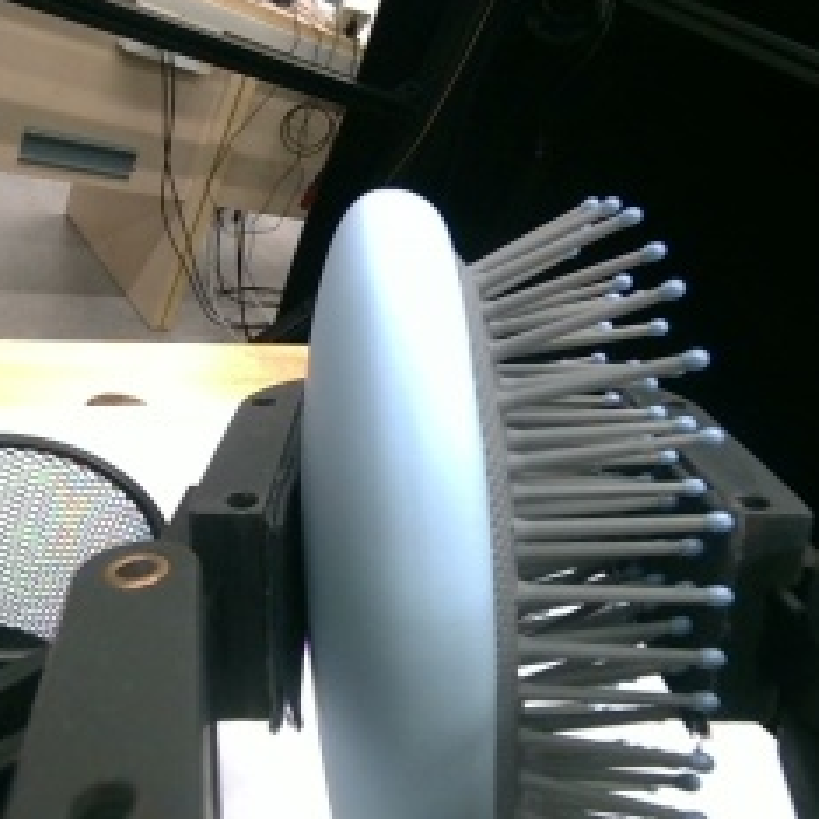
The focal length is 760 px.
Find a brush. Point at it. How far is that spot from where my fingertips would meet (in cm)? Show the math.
Where the fingertips would meet: pixel (447, 449), depth: about 11.4 cm
Brush: pixel (491, 624), depth: about 6.9 cm
Ahead = object depth - fingertip depth = 6.9 - 11.4 = -4.5 cm
Right of the fingertips: about 0.0 cm
Down from the fingertips: about 1.3 cm
Distance = sqrt(ahead^2 + right^2 + down^2) = sqrt((-4.5)^2 + 0.0^2 + 1.3^2) = 4.7 cm
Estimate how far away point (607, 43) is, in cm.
131.9
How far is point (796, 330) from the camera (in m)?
1.10
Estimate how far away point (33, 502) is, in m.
0.25
